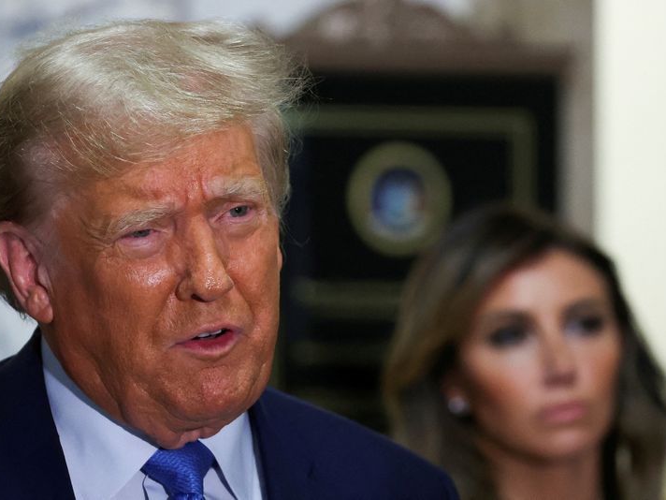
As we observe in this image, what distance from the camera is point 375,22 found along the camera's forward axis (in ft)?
39.7

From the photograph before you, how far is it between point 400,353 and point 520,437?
0.59 meters

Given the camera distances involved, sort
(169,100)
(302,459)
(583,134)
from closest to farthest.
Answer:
(169,100) → (302,459) → (583,134)

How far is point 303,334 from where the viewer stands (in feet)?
40.9

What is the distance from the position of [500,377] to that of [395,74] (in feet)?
20.9

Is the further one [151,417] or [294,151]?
[294,151]

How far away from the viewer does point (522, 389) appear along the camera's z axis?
20.1 feet

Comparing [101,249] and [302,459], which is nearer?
[101,249]

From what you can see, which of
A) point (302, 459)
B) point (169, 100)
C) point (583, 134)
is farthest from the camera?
point (583, 134)

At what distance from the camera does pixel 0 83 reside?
3.42 meters

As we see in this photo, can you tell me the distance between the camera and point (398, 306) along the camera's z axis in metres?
12.7

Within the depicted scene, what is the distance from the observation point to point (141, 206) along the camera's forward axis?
305 centimetres

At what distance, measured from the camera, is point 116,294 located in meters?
3.09

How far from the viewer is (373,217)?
1272cm

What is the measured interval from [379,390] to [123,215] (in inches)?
372

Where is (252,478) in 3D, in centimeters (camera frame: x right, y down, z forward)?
(-11, 31, 360)

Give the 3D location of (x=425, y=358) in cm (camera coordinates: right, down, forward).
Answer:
(22, 26, 645)

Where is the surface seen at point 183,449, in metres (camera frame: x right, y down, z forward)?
(-0.19, 0.25, 3.38)

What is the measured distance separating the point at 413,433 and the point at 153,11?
222 inches

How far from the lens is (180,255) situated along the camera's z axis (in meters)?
3.09

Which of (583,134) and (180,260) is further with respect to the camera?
(583,134)

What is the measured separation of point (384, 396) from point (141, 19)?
3497mm

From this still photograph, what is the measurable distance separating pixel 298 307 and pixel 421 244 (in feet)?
2.21
